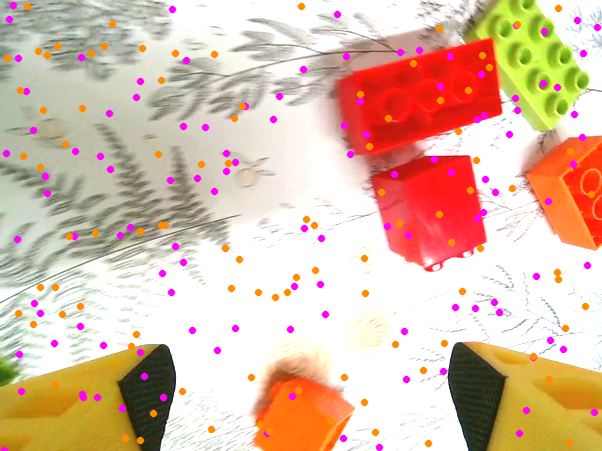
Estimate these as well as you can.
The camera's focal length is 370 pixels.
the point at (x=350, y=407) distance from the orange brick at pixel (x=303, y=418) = 2.9 centimeters
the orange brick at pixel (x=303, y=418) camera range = 15.6 centimeters
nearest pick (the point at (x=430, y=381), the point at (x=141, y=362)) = The point at (x=141, y=362)
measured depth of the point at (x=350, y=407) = 17.3 centimeters
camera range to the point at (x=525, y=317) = 20.8 centimeters
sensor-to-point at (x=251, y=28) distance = 14.5 centimeters
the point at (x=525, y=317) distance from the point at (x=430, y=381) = 6.7 centimeters
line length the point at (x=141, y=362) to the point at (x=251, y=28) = 12.8 centimeters
